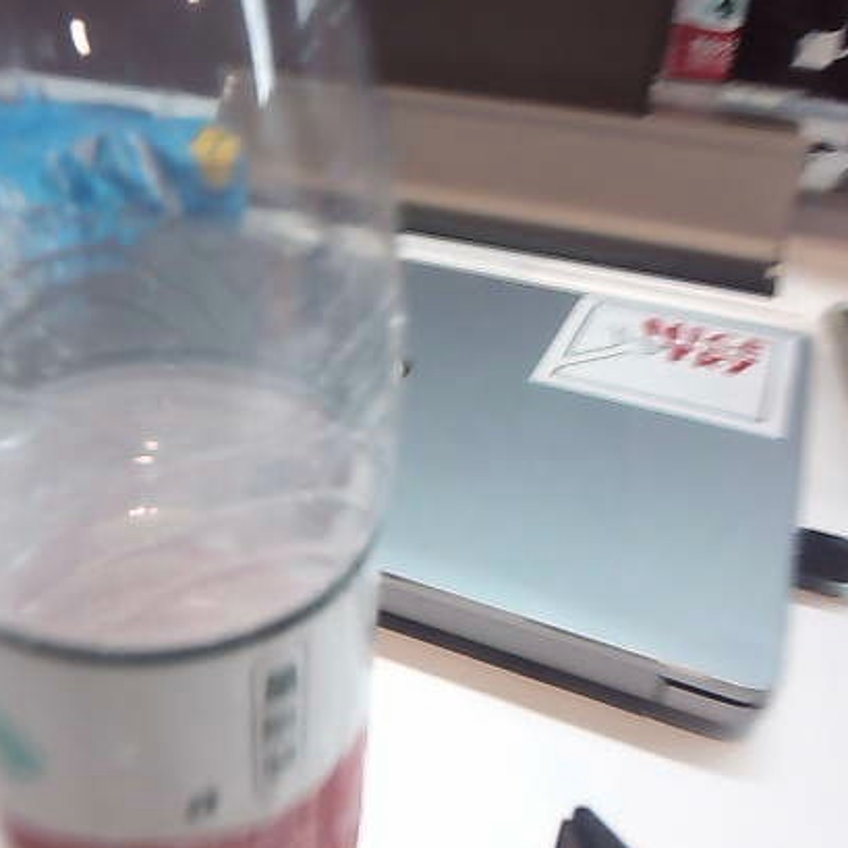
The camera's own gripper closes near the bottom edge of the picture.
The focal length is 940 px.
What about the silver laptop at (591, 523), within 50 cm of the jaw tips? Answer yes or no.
Yes.

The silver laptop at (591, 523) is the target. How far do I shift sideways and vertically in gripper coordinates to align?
Right by 9.5 cm, then down by 8.4 cm.

